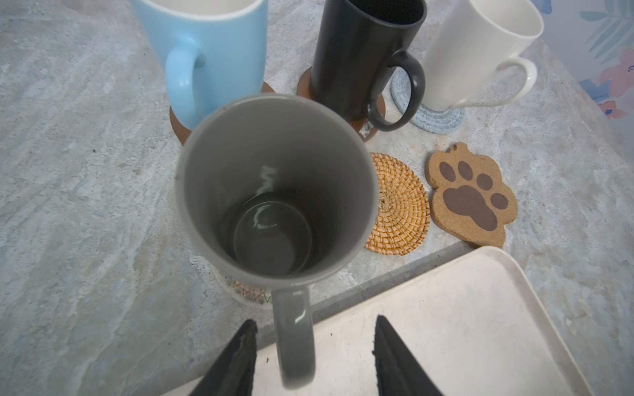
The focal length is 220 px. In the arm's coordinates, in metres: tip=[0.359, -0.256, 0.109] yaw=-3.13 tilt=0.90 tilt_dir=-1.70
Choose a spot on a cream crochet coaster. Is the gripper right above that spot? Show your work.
Cream crochet coaster: at (246, 294)
Going straight down, the gripper lands at: (309, 331)
Gap right in the image ≈ -0.035 m
Gap up in the image ≈ 0.018 m
Image right, in the arm's axes = (cos(yaw), sin(yaw)) = (cos(-3.13), sin(-3.13)) = (-1.000, -0.012)
Image up, in the arm's axes = (-sin(yaw), cos(yaw)) = (0.012, -1.000)
Move = gap right * image right + gap up * image up = -0.035 * (-1.000, -0.012) + 0.018 * (0.012, -1.000) = (0.035, -0.018) m
New position = tip + move = (0.359, -0.256) + (0.035, -0.018) = (0.394, -0.274) m
Length of the move = sqrt(0.035^2 + (-0.018)^2) = 0.039 m
Lined up (within 0.02 m)? 0.039 >= 0.02, so no
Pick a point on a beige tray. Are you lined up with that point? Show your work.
Beige tray: at (463, 309)
Going straight down, the gripper lands at: (309, 331)
Gap right in the image ≈ 0.164 m
Gap up in the image ≈ 0.007 m
Image right, in the arm's axes = (cos(yaw), sin(yaw)) = (cos(-3.13), sin(-3.13)) = (-1.000, -0.012)
Image up, in the arm's axes = (-sin(yaw), cos(yaw)) = (0.012, -1.000)
Move = gap right * image right + gap up * image up = 0.164 * (-1.000, -0.012) + 0.007 * (0.012, -1.000) = (-0.164, -0.009) m
New position = tip + move = (0.359, -0.256) + (-0.164, -0.009) = (0.195, -0.265) m
Length of the move = sqrt((-0.164)^2 + (-0.009)^2) = 0.164 m
Lined up (within 0.02 m)? 0.164 >= 0.02, so no
